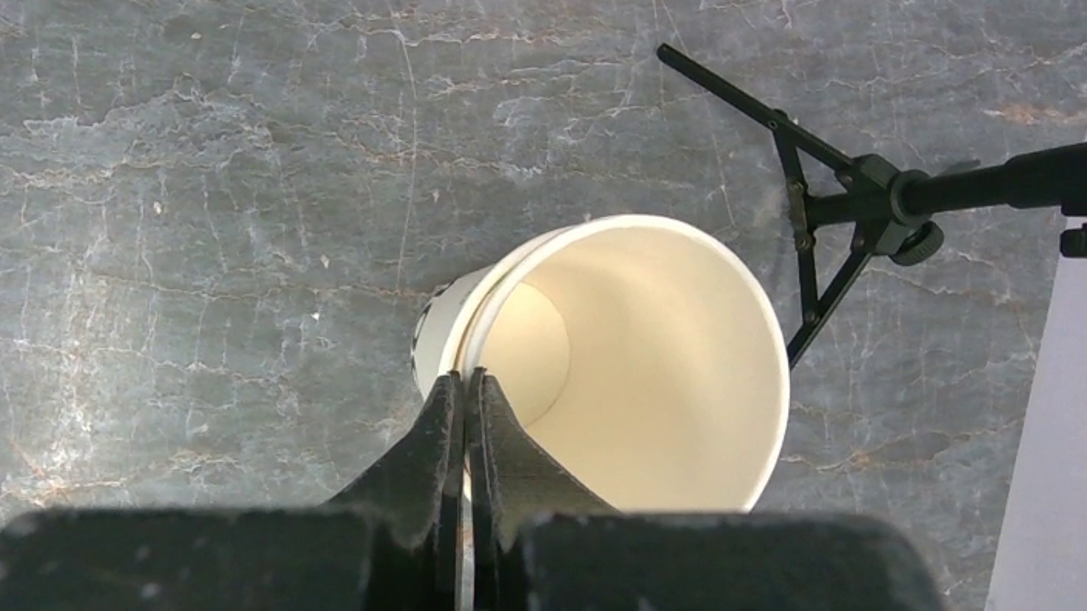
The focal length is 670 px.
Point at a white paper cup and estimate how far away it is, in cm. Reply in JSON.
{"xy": [616, 323], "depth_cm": 20.4}
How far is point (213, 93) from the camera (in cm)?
28.3
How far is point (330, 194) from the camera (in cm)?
29.4
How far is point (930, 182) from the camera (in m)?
0.255
